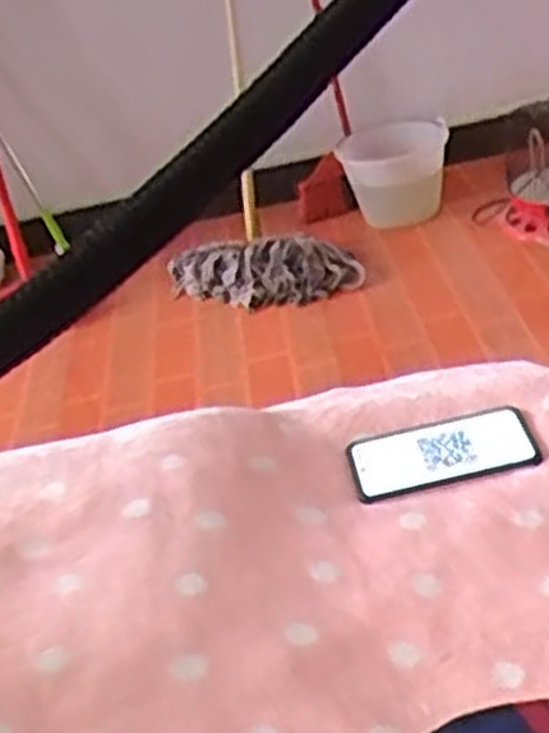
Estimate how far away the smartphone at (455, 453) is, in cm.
86.3
